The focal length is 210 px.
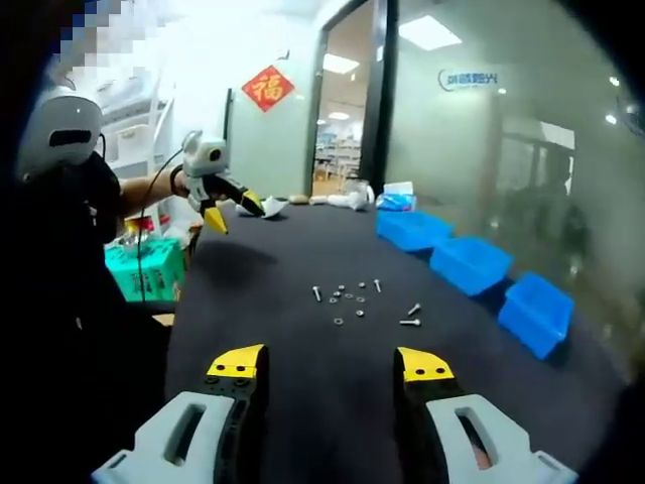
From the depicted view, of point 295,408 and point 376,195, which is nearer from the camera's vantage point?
point 295,408

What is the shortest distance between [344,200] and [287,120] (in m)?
1.267

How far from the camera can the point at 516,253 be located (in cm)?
41.3

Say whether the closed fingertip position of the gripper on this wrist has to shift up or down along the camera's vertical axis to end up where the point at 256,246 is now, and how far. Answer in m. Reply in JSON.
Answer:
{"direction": "up", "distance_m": 0.060}

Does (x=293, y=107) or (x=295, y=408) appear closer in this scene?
(x=295, y=408)

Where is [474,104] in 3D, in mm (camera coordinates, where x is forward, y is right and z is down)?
(430, 433, -442)

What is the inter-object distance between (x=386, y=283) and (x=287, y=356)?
190 mm

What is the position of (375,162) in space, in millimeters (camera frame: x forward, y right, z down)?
(889, 193, -386)

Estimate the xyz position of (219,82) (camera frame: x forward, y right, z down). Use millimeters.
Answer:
(1161, -928, -1370)

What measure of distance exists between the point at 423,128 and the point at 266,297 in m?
0.769

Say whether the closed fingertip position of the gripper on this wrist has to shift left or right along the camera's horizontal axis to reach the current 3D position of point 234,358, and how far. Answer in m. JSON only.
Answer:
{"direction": "left", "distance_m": 0.057}

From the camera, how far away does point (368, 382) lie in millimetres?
164

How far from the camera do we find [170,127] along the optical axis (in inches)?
47.42

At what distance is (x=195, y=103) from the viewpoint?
3.885ft

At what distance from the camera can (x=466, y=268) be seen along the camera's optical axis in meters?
0.296

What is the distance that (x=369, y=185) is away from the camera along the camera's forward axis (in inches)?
36.40

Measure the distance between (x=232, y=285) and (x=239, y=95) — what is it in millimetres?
1752

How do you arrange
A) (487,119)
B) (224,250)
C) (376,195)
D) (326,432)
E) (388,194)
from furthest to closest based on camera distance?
1. (376,195)
2. (388,194)
3. (487,119)
4. (224,250)
5. (326,432)

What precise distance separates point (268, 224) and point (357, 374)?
0.416 metres

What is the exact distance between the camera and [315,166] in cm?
173.9

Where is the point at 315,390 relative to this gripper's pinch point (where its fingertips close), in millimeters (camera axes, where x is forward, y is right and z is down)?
(25, -25, 65)

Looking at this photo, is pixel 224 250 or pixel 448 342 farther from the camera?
pixel 224 250

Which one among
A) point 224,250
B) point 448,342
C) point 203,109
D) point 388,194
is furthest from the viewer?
point 203,109

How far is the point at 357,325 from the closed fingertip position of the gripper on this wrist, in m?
0.112

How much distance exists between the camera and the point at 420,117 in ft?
2.122

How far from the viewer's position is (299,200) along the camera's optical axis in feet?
2.281

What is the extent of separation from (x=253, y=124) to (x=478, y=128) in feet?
5.239
